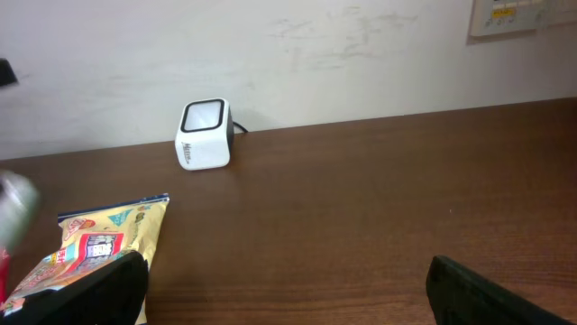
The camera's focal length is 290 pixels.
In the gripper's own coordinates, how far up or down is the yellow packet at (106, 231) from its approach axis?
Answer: 0.149 meters down
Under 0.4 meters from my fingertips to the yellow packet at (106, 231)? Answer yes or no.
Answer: yes
